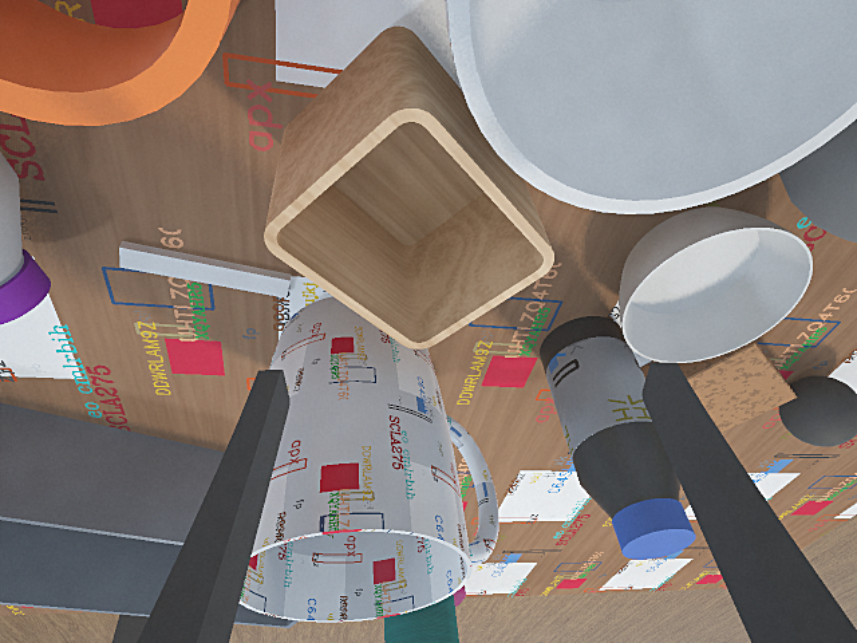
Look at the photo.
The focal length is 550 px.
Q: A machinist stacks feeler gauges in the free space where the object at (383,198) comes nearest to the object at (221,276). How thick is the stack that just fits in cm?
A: 4.6
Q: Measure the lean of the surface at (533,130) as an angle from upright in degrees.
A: 16
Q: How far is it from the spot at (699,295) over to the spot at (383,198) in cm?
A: 16.9
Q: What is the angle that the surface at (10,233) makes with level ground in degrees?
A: 84
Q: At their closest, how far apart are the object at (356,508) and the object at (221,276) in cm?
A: 1.1
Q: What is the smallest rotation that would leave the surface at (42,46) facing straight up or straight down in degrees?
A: 90
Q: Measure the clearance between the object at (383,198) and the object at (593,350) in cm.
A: 9.3
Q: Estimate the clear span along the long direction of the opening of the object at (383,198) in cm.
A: 6.7
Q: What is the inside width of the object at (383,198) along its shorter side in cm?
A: 5.6
